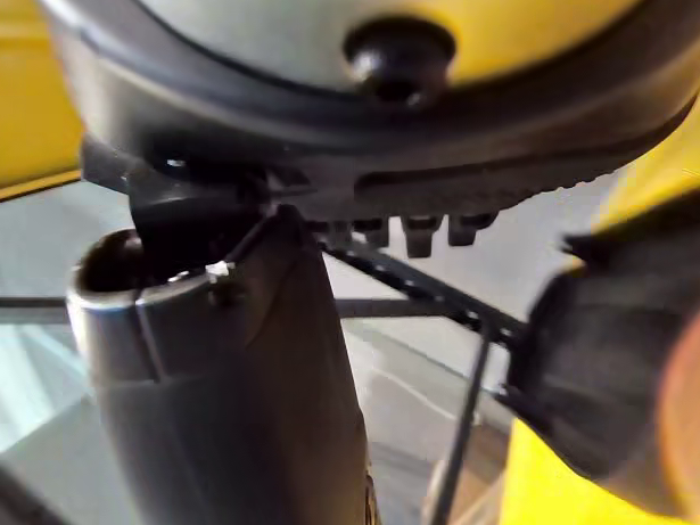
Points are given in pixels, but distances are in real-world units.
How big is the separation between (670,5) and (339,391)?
0.283 ft

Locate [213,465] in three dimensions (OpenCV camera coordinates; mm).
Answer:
(-22, 33, 57)

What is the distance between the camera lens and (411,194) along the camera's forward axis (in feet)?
0.22

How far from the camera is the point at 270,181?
0.212 ft

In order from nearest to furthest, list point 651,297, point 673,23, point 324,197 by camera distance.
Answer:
1. point 673,23
2. point 324,197
3. point 651,297

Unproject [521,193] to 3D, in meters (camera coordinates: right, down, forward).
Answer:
(0.035, -0.014, 0.068)

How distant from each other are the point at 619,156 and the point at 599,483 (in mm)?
147

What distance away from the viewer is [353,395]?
0.279 feet

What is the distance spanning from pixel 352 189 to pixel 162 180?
1.33 inches

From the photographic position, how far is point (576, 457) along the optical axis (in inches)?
6.01

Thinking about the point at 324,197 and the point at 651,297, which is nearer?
the point at 324,197

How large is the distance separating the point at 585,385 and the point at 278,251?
0.591 ft

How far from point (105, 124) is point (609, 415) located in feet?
0.65

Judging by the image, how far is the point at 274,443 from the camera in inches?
2.39

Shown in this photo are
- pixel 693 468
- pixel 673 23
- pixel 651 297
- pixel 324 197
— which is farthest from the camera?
pixel 651 297

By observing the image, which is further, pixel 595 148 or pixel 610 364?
pixel 610 364

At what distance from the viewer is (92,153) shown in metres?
0.08

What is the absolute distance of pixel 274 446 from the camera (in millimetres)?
61

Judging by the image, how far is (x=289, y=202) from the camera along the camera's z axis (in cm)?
7.2

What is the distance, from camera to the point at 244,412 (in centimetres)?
5.7

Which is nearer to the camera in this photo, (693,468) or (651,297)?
(693,468)

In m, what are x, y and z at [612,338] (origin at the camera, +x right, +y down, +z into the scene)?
(0.128, 0.037, 0.163)
